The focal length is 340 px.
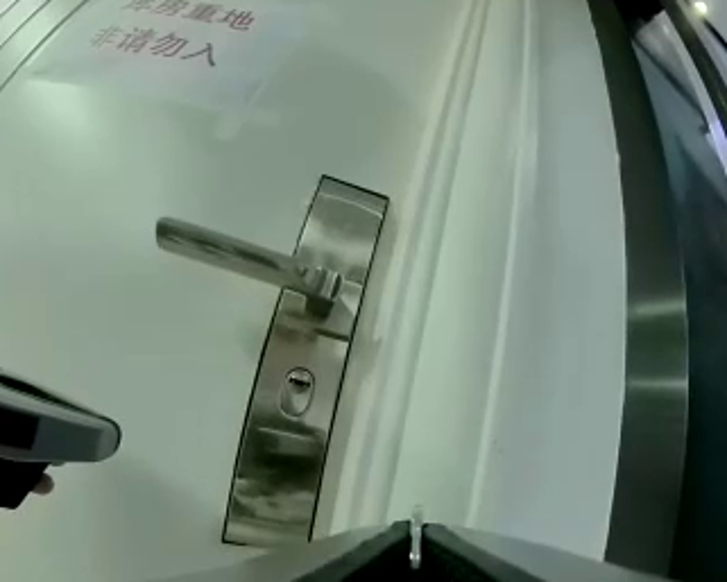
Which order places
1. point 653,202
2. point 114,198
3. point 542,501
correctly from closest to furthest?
point 542,501, point 114,198, point 653,202

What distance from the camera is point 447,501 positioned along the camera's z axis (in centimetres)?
22.0

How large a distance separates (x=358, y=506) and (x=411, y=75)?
0.494 meters

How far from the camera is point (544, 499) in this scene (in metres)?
0.239

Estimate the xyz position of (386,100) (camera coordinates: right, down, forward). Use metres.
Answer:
(0.022, -0.230, 0.402)

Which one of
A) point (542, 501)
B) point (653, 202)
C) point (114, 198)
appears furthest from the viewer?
point (653, 202)

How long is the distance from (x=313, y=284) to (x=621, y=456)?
1.182 feet

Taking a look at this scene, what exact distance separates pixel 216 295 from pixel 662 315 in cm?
46.1

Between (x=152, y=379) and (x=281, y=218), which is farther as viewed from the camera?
(x=281, y=218)

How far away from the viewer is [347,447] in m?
0.255

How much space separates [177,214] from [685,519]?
56.4cm

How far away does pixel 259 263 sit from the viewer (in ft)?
0.756

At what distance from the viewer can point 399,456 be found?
0.236 m

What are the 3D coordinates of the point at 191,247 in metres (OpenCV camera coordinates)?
(-0.114, -0.031, 0.225)

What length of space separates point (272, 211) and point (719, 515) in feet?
1.872

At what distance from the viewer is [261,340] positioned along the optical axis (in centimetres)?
28.1

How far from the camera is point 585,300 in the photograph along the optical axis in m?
0.327

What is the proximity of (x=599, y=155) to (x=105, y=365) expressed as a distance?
2.070ft

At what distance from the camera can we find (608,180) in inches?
16.42

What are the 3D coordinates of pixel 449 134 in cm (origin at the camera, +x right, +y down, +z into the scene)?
(8.7, -17.1, 35.7)

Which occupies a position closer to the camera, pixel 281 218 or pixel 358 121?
pixel 281 218

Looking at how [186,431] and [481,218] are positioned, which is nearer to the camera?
[186,431]

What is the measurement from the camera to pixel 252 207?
0.320 metres
